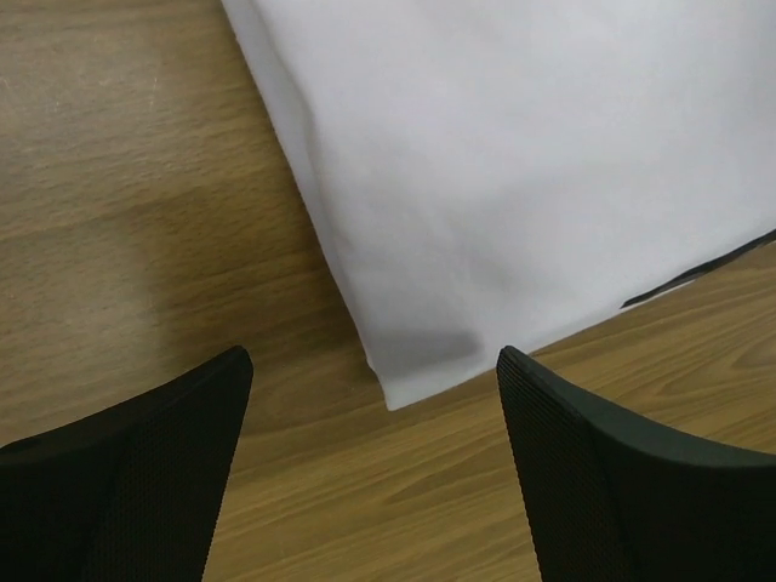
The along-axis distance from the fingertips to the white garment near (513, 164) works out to 3.2 cm.
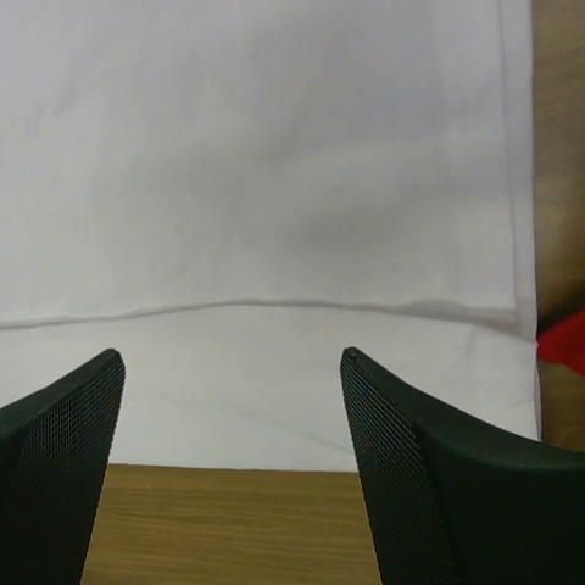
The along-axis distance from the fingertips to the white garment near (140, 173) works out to 11.1 cm.
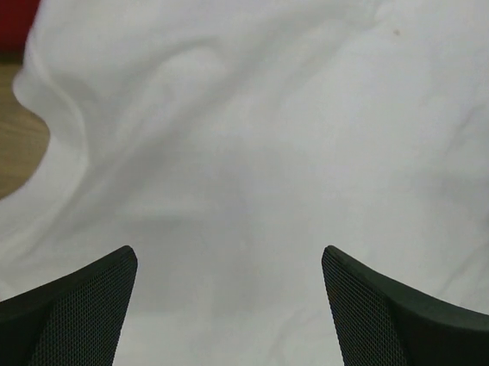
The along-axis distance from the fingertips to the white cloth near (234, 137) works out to 11.8 cm.
